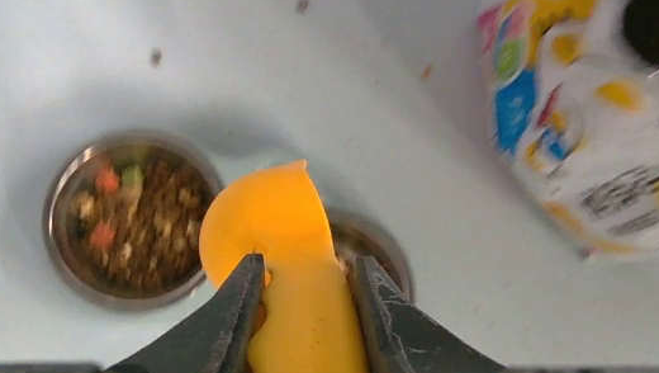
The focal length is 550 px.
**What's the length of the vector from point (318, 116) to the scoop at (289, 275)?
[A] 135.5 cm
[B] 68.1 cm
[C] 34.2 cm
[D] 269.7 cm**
C

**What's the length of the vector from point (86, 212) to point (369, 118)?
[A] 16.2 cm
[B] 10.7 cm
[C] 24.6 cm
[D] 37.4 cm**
C

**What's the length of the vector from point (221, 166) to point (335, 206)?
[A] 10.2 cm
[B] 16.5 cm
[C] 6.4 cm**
A

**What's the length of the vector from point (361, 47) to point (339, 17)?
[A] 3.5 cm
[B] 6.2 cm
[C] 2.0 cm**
A

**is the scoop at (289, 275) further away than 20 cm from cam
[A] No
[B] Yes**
A

